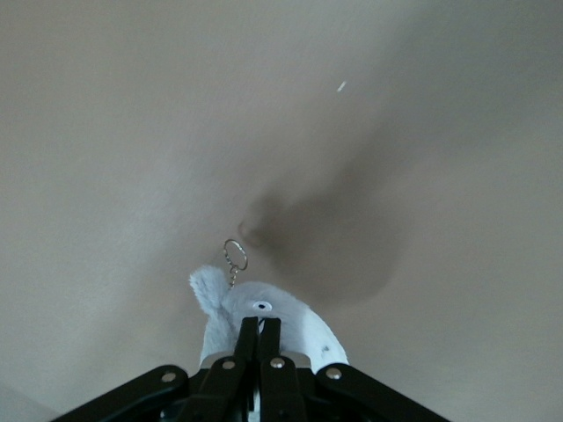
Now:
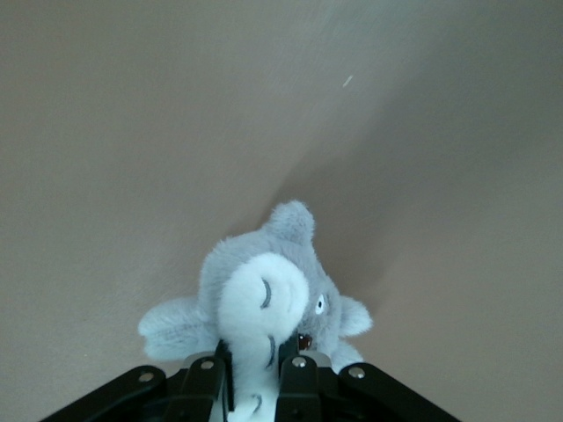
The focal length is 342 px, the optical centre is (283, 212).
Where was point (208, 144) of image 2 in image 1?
[200, 146]
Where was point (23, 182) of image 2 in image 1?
[32, 173]
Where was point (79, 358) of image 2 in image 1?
[104, 315]
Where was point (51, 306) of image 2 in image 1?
[75, 276]
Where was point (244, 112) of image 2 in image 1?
[235, 115]
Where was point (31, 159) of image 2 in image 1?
[35, 153]
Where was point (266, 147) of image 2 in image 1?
[256, 150]
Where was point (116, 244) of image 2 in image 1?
[123, 231]
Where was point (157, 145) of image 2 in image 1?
[151, 145]
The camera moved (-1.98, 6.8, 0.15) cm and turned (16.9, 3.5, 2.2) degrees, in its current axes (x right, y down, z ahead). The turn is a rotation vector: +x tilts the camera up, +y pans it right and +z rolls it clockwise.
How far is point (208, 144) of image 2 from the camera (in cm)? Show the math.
Match in image 1: (200, 146)
Lens distortion: small
Without the rotation = (200, 146) rotated by (-16.9, -3.5, -2.2) degrees = (178, 251)
Shift in y = 251 - 144 = 107 px
Pixels from centre = 251 - 212 = 39 px
Depth = (focal length * move down - pixels from centre * move ahead) / shift = (342 * 6.8 - 39 * 0.15) / 107 = (2325.6 - 5.85) / 107 = 2319.75 / 107 = 21.7 cm
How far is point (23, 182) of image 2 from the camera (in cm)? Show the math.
Match in image 1: (32, 173)
Lens distortion: small
Without the rotation = (32, 173) rotated by (-16.9, -3.5, -2.2) degrees = (-5, 286)
Shift in y = 286 - 182 = 104 px
Pixels from centre = 286 - 212 = 74 px
Depth = (focal length * move down - pixels from centre * move ahead) / shift = (342 * 6.8 - 74 * 0.15) / 104 = (2325.6 - 11.1) / 104 = 2314.5 / 104 = 22.3 cm
